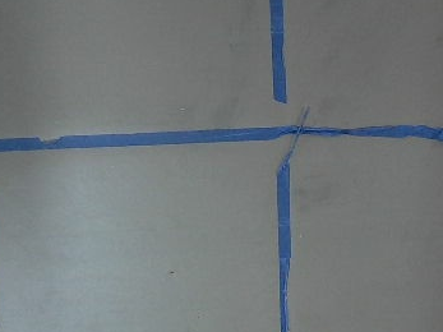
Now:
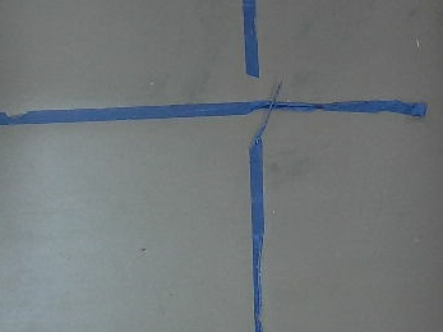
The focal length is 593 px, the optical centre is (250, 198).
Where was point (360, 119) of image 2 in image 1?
[387, 144]
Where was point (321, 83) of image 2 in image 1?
[348, 109]
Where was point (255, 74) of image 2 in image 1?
[283, 100]
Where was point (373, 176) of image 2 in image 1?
[400, 201]
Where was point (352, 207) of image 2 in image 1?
[379, 231]
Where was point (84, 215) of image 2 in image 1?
[114, 238]
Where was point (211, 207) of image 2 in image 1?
[238, 231]
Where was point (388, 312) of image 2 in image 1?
out of view
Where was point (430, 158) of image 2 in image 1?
out of view
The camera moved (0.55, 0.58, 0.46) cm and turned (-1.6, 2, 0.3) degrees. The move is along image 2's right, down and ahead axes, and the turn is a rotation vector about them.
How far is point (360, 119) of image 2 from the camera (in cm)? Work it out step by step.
In image 1: (387, 144)
Lens distortion: small
Without the rotation = (387, 144) rotated by (1.6, -2, -0.3) degrees = (365, 127)
Shift in y = 127 - 119 = 8 px, too small to triangulate
Estimated depth ≈ 46.3 cm
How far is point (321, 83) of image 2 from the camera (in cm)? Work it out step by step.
In image 1: (348, 109)
Lens distortion: small
Without the rotation = (348, 109) rotated by (1.6, -2, -0.3) degrees = (327, 92)
Shift in y = 92 - 83 = 9 px, too small to triangulate
Estimated depth ≈ 45.7 cm
